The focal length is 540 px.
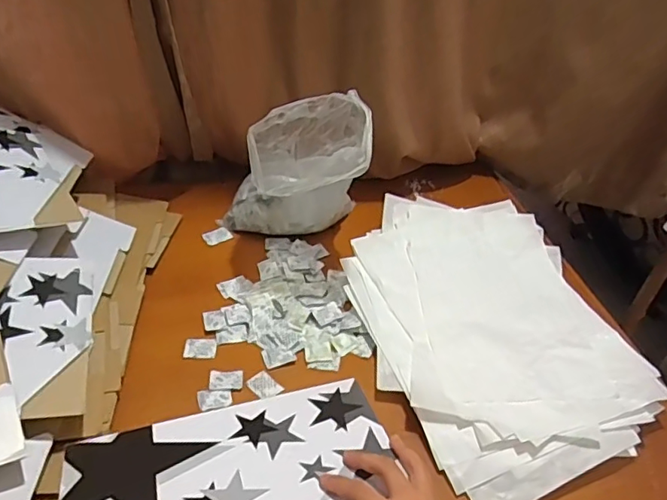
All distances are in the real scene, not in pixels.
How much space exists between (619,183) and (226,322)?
0.858 meters

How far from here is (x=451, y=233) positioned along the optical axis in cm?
84.7

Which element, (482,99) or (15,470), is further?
(482,99)

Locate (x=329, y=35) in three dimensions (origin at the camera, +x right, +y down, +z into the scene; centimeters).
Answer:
(-0.6, -31.1, 78.9)

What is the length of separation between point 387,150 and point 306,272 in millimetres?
252

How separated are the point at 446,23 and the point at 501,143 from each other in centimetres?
26.1

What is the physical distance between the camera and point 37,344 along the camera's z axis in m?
0.584

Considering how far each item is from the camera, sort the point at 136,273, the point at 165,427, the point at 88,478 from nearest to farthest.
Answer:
the point at 88,478 → the point at 165,427 → the point at 136,273

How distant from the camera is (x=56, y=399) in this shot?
554 millimetres

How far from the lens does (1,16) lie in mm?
683

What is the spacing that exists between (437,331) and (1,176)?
0.586 metres

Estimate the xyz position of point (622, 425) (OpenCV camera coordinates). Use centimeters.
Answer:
(34.3, 20.7, 64.5)

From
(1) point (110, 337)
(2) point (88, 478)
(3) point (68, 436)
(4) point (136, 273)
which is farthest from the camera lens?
(4) point (136, 273)

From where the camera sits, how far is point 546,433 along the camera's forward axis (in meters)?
0.609

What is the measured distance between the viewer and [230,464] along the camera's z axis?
475 mm

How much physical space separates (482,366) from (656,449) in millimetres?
216

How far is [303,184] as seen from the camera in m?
0.678

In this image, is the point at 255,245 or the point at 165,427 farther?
the point at 255,245

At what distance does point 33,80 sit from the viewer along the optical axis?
0.762 metres

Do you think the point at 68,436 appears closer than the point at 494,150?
Yes

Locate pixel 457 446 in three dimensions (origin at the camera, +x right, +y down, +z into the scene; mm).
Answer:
(139, 219, 609)

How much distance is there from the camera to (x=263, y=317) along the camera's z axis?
73.6 centimetres

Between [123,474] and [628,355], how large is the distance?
61.1 centimetres
